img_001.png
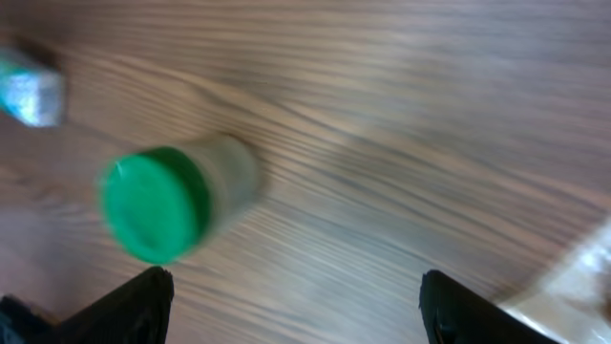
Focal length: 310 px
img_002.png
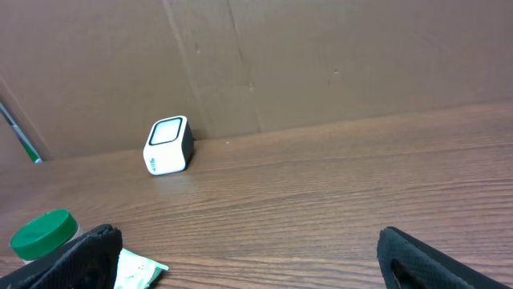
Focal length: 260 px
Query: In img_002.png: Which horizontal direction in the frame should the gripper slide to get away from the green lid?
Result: Right
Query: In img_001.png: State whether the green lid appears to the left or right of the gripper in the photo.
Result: Left
